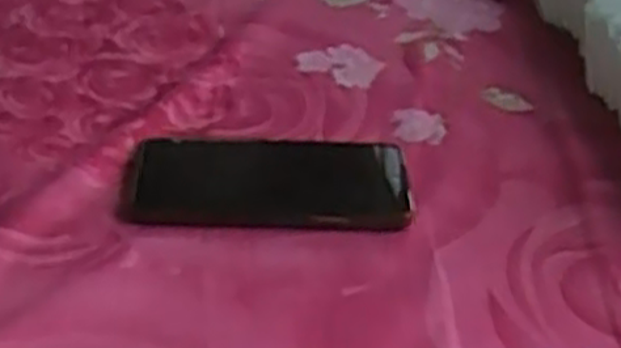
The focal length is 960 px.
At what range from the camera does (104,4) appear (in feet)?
2.340

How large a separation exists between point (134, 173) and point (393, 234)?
0.506 ft

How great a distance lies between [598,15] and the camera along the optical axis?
0.649m

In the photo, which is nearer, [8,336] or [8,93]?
[8,336]

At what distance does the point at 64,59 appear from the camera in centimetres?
66.1

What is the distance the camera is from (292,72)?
0.670 meters

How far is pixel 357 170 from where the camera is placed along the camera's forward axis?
0.567 m

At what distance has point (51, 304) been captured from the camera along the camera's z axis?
0.482m

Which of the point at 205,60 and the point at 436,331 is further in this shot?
the point at 205,60

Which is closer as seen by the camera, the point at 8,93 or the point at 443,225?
the point at 443,225

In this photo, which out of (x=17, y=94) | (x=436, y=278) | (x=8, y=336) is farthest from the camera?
(x=17, y=94)

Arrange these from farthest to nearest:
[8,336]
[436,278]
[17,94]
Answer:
[17,94] > [436,278] > [8,336]

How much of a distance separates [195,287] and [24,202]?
0.119 metres

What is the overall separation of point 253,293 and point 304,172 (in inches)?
3.79

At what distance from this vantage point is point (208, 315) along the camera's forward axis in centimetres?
48.3

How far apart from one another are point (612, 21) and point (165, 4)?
1.047ft

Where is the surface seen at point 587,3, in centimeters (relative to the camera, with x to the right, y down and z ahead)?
(18.7, -11.5, 65.6)

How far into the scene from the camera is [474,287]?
0.510m

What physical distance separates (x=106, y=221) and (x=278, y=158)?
0.110 m

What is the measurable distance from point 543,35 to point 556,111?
0.098m

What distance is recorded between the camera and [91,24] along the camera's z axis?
701mm

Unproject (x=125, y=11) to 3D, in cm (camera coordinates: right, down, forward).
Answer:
(-13.8, -12.1, 70.8)

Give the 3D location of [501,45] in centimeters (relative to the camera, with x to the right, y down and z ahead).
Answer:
(13.9, -9.4, 70.8)
